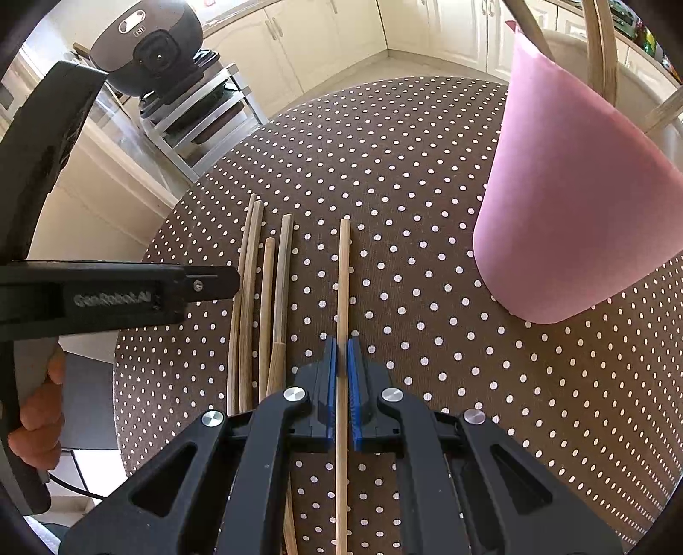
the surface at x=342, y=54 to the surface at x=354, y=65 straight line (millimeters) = 145
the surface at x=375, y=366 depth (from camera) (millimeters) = 99
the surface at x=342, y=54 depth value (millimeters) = 1270
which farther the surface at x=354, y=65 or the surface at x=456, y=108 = surface at x=354, y=65
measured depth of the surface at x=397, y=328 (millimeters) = 124
